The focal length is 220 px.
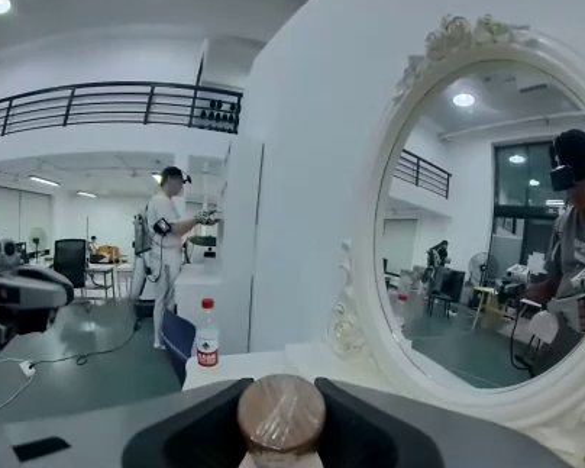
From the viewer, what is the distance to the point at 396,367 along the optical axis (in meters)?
0.369

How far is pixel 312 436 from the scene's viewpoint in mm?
63

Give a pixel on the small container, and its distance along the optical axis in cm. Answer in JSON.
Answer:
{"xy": [281, 419], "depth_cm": 6.8}

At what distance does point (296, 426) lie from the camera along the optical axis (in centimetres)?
6.6

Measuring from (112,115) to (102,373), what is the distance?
444.7cm

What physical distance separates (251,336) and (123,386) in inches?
45.20

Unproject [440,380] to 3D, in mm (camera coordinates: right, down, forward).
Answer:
(278, 254, 299)

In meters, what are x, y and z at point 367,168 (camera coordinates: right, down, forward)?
(0.182, -0.163, 0.530)

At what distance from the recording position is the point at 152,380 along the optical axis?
1334mm

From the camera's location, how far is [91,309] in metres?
2.472

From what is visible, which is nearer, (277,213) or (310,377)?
(310,377)

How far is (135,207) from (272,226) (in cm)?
463.4

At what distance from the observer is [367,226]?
0.533 m

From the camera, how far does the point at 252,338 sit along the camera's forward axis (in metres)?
1.691

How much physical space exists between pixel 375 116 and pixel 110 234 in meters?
5.707

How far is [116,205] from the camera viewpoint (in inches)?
168.21

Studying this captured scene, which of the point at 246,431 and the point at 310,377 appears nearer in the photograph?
the point at 246,431

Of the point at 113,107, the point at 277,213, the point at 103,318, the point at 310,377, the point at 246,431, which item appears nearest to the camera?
the point at 246,431
